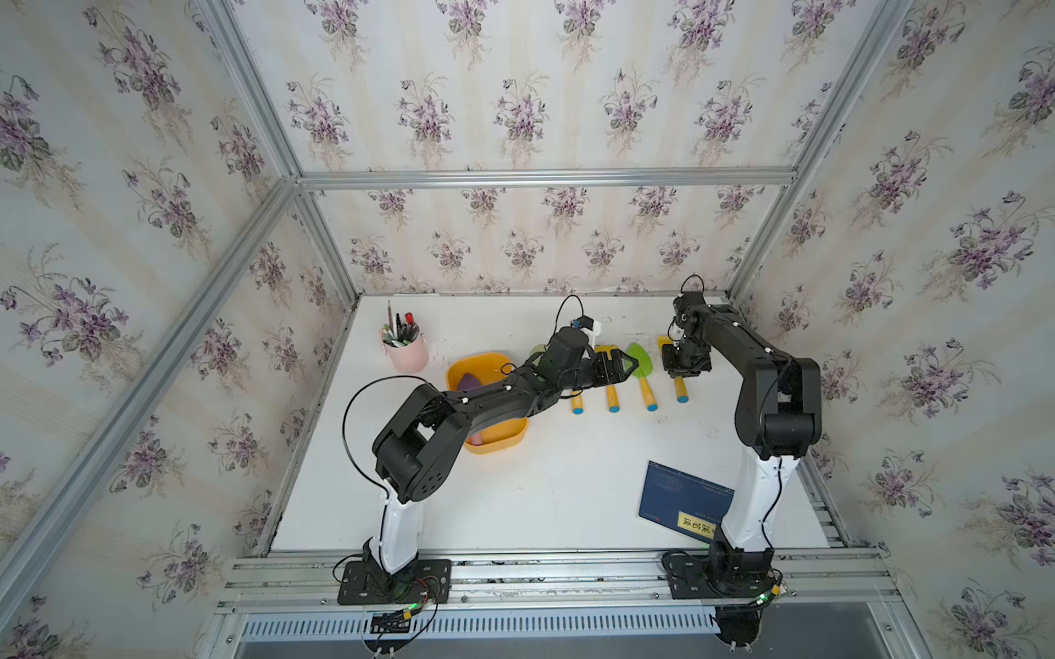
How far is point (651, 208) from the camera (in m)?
1.076
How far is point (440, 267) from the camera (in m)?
1.192
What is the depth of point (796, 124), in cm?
90.2
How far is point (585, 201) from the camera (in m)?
1.055
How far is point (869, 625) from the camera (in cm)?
72.0
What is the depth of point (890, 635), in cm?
70.3
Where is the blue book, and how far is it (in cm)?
(694, 506), 83.6 cm
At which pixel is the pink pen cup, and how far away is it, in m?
(403, 342), 0.958 m
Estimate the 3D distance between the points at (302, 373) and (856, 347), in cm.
128.8
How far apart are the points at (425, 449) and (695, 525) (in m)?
0.604
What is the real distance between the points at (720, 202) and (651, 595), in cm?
92.9
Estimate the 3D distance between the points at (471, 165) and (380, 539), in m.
0.811
